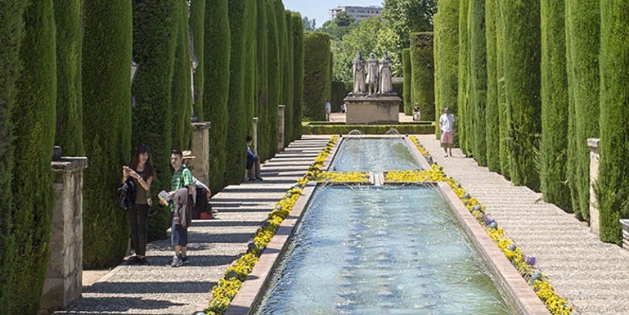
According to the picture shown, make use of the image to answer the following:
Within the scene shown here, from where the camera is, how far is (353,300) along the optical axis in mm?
11429

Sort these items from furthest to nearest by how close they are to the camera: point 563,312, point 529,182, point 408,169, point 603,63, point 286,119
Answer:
point 286,119, point 408,169, point 529,182, point 603,63, point 563,312

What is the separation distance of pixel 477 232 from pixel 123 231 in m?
5.09

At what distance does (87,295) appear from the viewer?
11347mm

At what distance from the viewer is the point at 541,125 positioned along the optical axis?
2130 centimetres

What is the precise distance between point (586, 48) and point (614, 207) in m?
2.61

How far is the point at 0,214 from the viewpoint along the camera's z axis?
27.1ft

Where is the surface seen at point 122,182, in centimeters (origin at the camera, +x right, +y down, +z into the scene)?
(-241, 31, 1367)

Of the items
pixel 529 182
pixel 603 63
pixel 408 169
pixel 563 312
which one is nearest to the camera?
pixel 563 312

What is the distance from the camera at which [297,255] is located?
47.6 feet

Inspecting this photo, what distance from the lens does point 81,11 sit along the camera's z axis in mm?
13351

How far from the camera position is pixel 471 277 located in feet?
42.0

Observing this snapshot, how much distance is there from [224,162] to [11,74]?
1431cm

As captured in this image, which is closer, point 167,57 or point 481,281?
point 481,281

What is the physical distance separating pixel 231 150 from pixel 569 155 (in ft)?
26.5

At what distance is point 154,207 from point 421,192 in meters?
8.65

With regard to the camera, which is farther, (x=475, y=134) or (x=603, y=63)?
(x=475, y=134)

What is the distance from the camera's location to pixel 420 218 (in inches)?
726

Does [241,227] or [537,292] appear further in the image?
[241,227]

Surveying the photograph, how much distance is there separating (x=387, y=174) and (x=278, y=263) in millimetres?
12150

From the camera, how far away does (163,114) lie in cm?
1535

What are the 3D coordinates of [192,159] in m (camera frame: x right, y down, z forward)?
(-1.71, 0.02, 15.32)

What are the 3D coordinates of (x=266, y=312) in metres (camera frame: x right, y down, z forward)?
(-0.48, 1.54, 10.90)
